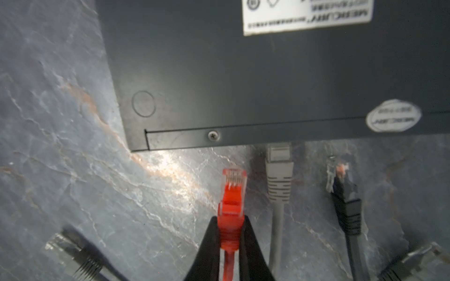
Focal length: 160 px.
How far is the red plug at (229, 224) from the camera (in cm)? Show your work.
Real size ≈ 1.3 cm
Edges: (217, 224), (242, 225)
Size in the image = √((242 - 217)² + (225 - 224)²) = 25 px
Depth = focal length · real size / size in the image = 160 · 1.3 / 25 = 8.3 cm
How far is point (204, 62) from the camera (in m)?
0.066
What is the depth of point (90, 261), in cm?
12.5
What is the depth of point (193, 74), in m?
0.067
